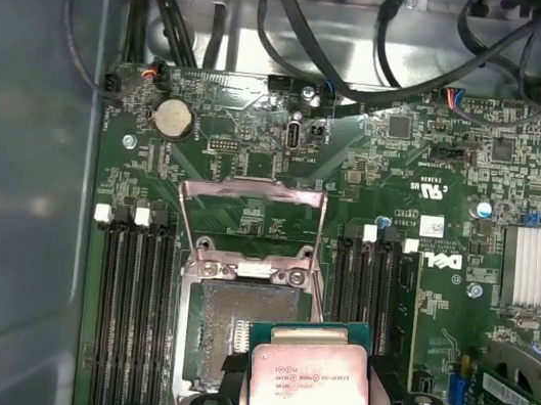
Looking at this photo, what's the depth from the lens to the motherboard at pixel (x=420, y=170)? 22.2 cm
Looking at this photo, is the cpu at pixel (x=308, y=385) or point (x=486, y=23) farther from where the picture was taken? point (x=486, y=23)
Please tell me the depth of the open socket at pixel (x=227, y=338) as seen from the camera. 21.4 cm
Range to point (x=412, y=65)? 24.0 cm
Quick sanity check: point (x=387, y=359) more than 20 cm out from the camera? nope
